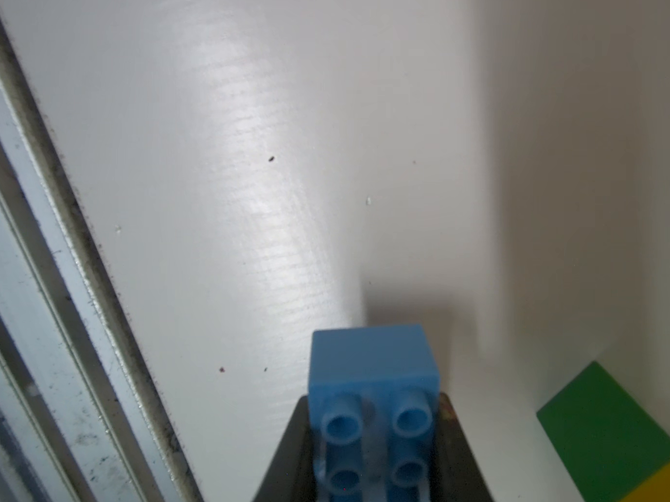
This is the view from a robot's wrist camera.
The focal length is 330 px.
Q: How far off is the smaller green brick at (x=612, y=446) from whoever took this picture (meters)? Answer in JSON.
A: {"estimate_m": 0.104}
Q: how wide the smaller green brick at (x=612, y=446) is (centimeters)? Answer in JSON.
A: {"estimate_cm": 3.0}
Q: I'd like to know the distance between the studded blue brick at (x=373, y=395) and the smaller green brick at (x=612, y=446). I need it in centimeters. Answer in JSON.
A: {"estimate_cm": 8.4}
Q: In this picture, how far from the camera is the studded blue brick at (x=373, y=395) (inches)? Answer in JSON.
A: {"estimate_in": 3.2}
